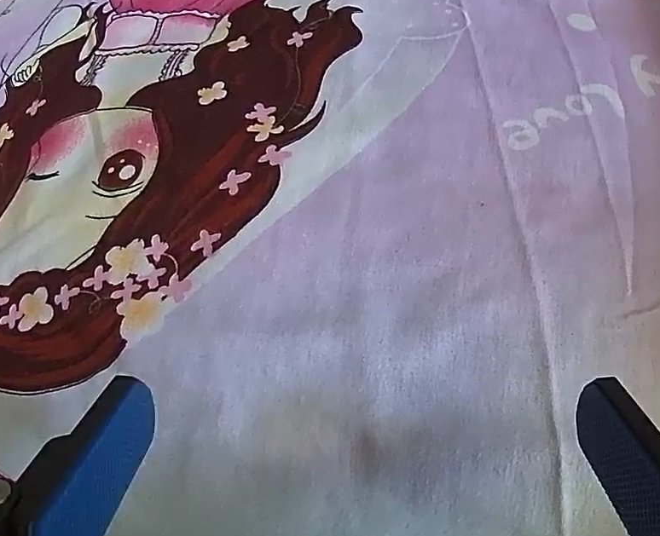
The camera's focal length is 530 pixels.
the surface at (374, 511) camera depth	0.128 m.
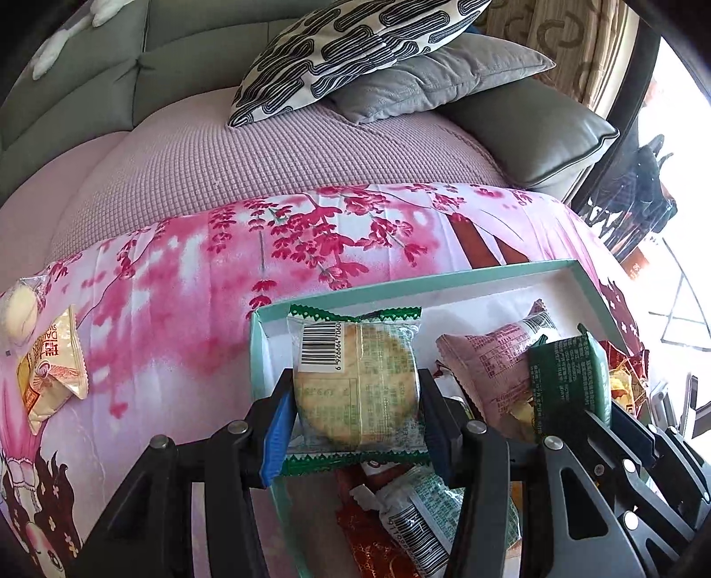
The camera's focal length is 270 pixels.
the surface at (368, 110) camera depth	0.301 m.
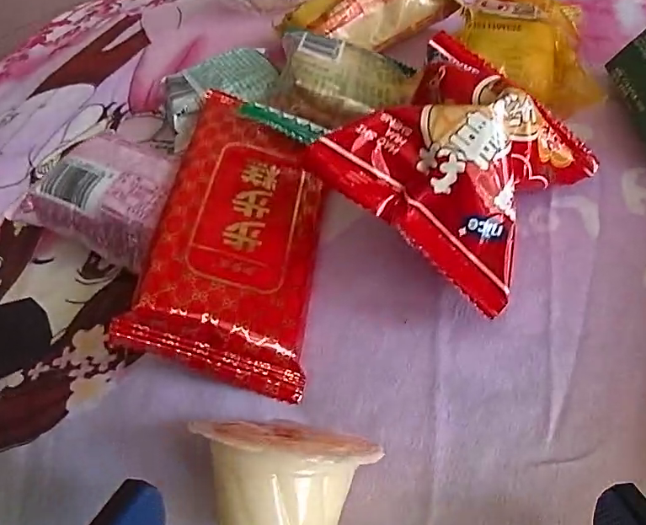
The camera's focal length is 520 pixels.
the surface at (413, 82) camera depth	0.192 m.
